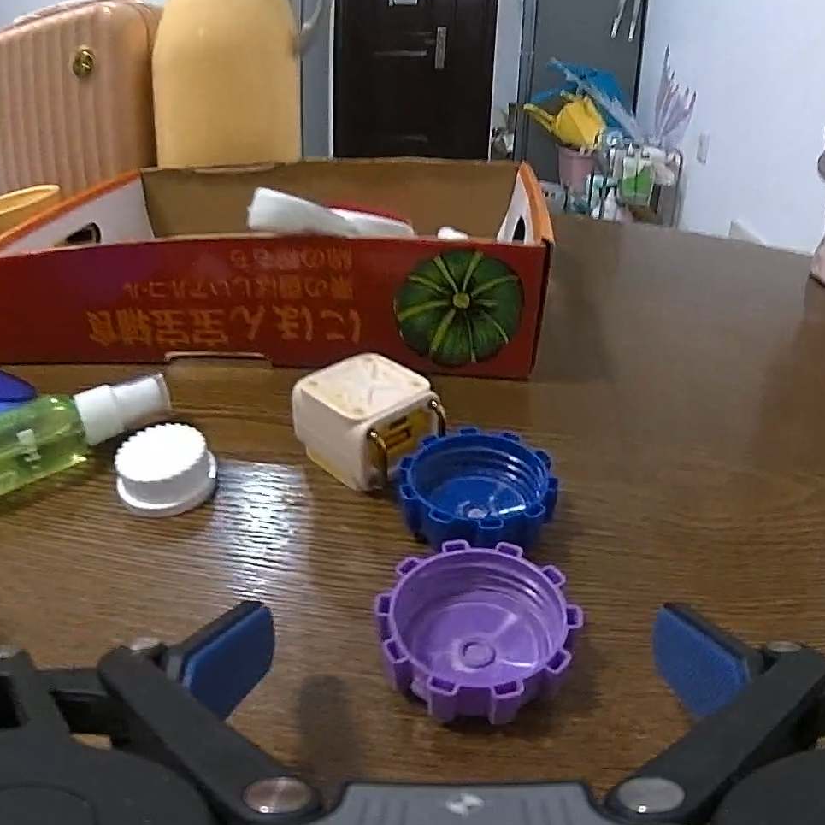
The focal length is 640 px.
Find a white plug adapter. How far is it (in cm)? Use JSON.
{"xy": [363, 411], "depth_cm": 21.9}
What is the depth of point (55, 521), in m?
0.21
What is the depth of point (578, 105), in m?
2.31
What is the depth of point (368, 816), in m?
0.05
